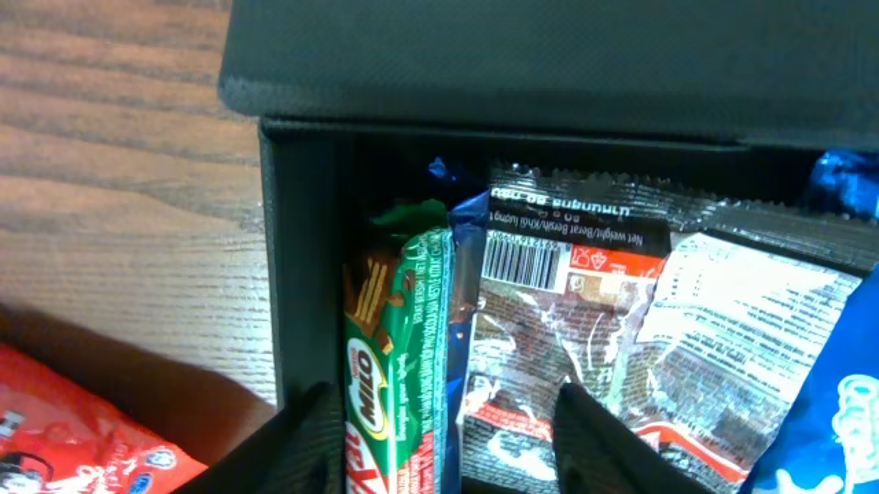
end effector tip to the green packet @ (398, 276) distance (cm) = 3.1
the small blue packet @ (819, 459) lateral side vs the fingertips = right
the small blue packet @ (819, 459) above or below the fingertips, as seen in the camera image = below
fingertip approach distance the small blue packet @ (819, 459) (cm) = 2.1
